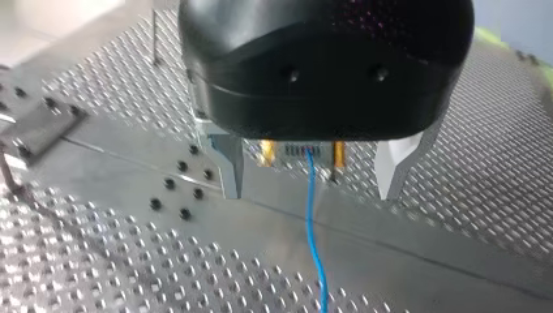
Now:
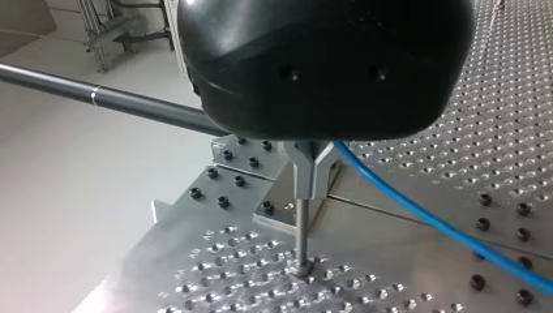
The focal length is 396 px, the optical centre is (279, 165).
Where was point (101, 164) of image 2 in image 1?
out of view
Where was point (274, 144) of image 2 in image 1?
[30, 93]
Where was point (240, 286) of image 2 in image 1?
out of view
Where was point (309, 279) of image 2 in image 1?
[14, 199]
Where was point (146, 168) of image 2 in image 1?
out of view
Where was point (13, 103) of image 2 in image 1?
out of view
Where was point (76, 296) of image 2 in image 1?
out of view
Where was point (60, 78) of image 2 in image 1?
out of view
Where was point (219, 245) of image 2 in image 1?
out of view
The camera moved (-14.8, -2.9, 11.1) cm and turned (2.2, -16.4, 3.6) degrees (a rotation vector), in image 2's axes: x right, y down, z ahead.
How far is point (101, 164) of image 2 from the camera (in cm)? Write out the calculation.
In image 1: out of view, so can't triangulate
Estimated depth ≈ 153.8 cm
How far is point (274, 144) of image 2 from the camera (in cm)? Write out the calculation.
In image 1: (30, 93)
Lens distortion: small
Corrected for the turn = (30, 93) rotated by (-2.2, 16.4, -3.6) degrees = (165, 127)
Parallax in x = 165 − 274 = -109 px
Pixels from centre = 165 − 279 = -114 px
Depth = (focal length × move right − pixels from centre × move ahead) / parallax = (396 × (-14.8) − (-114) × 11.1) / (-109) = (-5860.8 − (-1265.4)) / (-109) = -4595.4 / (-109) = 42.2 cm
